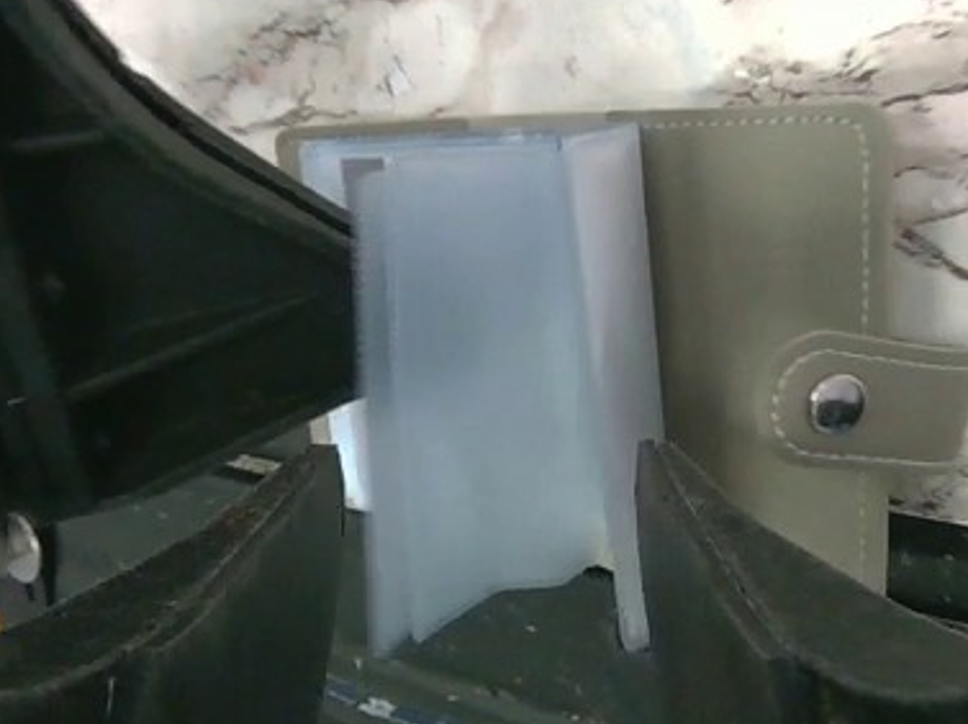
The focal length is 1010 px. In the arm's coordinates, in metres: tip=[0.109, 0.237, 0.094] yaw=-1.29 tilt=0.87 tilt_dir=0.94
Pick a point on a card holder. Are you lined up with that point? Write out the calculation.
Card holder: pixel (753, 283)
Where the gripper would land if lowered straight down: (687, 375)
Error right in the picture ~ 0.014 m
Error up in the picture ~ 0.020 m
Picture right, in the arm's axes = (cos(yaw), sin(yaw)) = (cos(-1.29), sin(-1.29)) = (0.277, -0.961)
Picture up, in the arm's axes = (-sin(yaw), cos(yaw)) = (0.961, 0.277)
Move = error right * picture right + error up * picture up = 0.014 * (0.277, -0.961) + 0.020 * (0.961, 0.277) = (0.023, -0.008) m
New position = tip + move = (0.109, 0.237) + (0.023, -0.008) = (0.132, 0.229) m
Distance to move = sqrt(0.023**2 + (-0.008)**2) = 0.024 m
Lined up (within 0.02 m)? 0.024 >= 0.02, so no
